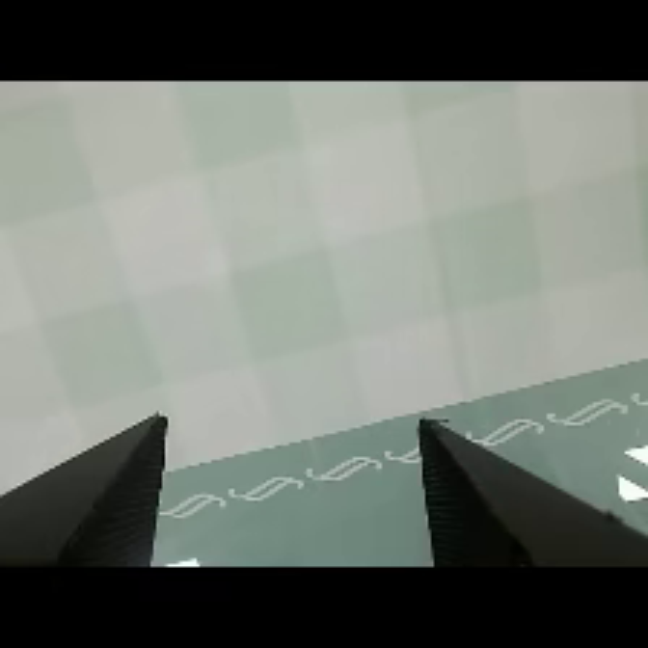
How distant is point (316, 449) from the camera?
29.7cm

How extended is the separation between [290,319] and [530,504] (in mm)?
198

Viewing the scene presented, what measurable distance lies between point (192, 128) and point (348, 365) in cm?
11.0

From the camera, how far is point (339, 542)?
1.025 ft

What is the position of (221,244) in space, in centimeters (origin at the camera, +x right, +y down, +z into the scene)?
(-3.1, -3.5, 26.8)

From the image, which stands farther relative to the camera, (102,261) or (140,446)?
(102,261)

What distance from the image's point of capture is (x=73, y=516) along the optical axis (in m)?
0.079

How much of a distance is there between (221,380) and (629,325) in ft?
0.544

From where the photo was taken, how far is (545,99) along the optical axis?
25.0 centimetres

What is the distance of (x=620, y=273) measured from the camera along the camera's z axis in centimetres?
27.1

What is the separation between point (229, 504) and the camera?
1.003ft

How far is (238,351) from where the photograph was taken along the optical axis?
282 mm

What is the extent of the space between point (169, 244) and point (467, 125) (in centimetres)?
11.9

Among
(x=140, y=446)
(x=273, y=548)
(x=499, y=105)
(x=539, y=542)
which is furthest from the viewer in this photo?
(x=273, y=548)

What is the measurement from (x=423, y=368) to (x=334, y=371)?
3.7cm

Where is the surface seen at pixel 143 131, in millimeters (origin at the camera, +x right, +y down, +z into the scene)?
(-58, -74, 253)

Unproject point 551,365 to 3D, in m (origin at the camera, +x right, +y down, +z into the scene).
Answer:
(0.102, 0.013, 0.284)

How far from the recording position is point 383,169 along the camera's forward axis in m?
0.258

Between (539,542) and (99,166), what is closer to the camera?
(539,542)

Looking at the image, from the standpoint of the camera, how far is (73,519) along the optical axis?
7.8 centimetres

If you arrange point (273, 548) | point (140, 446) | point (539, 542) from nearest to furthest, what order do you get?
point (539, 542) → point (140, 446) → point (273, 548)

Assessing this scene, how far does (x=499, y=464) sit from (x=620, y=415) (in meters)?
0.223
